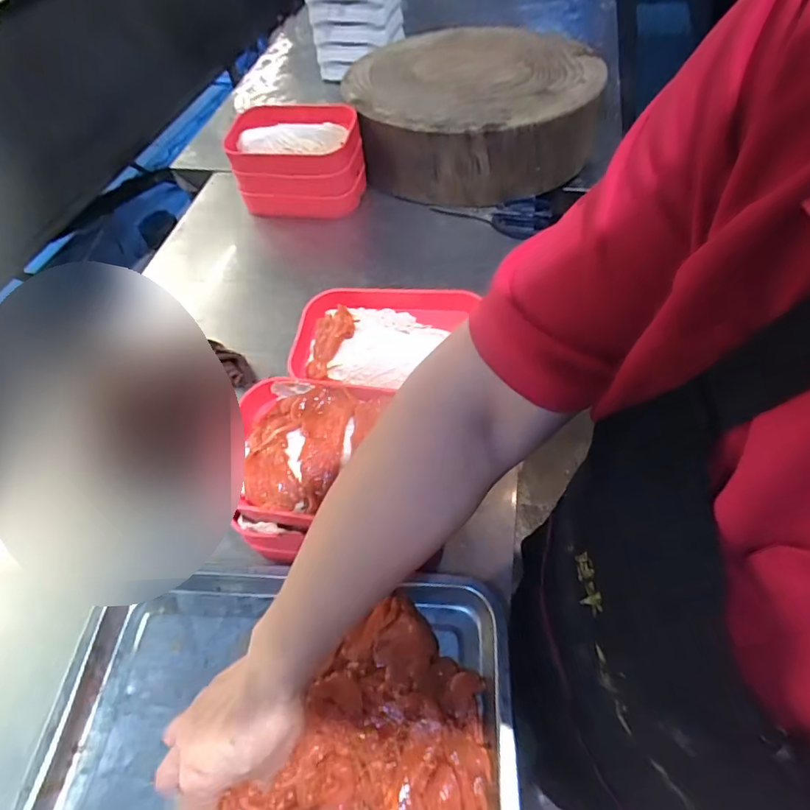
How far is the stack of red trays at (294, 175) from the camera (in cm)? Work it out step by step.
Edge pixels: (227, 159), (364, 159)
Actual size ~ 19.7 cm
Apparent size = 364 - 227 = 137 px
Focal length ~ 520 px
Distance = focal length * actual size / apparent size = 520 * 19.7 / 137 = 74.8 cm
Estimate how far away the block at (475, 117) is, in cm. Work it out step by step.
Edge pixels: (341, 90), (604, 90)
Actual size ~ 40.6 cm
Apparent size = 604 - 341 = 263 px
Distance = focal length * actual size / apparent size = 520 * 40.6 / 263 = 80.3 cm
